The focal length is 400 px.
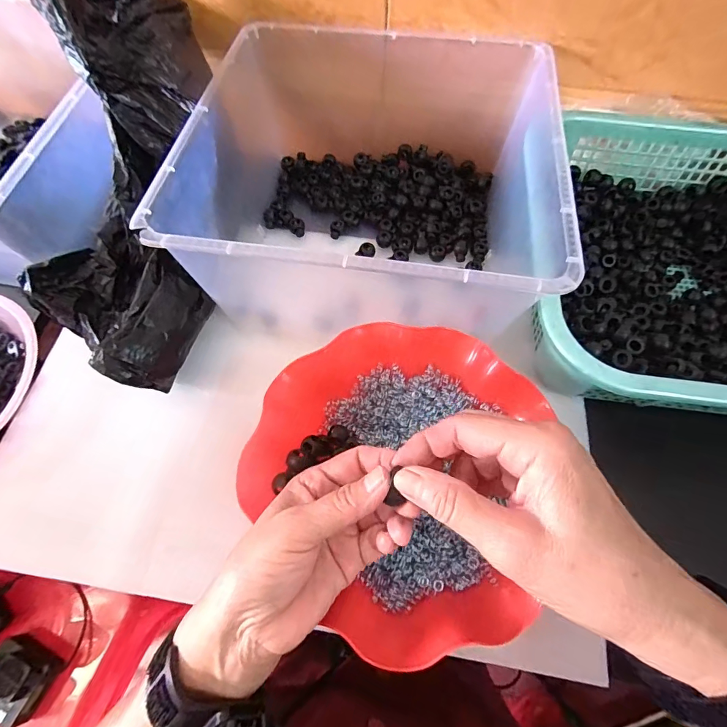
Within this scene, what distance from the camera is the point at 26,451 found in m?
0.355

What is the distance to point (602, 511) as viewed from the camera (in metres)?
0.163

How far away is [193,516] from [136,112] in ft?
1.152

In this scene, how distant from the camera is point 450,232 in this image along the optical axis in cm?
43.7

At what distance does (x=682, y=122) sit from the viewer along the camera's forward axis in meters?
0.383

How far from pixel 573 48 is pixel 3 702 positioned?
36.74 inches

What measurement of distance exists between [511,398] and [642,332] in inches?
4.93

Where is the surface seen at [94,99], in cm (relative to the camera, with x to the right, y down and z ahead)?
(-25.0, -24.5, 37.0)

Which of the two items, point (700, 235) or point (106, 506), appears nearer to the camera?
point (106, 506)

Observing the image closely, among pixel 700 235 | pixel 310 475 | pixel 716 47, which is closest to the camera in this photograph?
pixel 310 475

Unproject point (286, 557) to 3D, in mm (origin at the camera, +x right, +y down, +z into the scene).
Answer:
(-39, 99, 203)

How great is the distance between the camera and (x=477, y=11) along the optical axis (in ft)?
1.188

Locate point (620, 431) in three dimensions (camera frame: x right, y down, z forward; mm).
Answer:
(246, 65, 382)

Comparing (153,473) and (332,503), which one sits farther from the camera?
(153,473)

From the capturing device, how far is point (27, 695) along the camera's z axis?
18.74 inches

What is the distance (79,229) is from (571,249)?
451 mm

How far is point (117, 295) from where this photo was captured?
389 millimetres

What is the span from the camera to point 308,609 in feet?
0.714

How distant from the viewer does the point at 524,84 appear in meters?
0.387

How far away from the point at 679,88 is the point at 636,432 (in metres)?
0.334

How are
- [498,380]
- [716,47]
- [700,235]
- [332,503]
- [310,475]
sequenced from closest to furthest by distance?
[332,503], [310,475], [498,380], [716,47], [700,235]

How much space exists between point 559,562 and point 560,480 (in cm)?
3.2

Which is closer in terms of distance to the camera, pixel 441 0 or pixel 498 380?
pixel 498 380
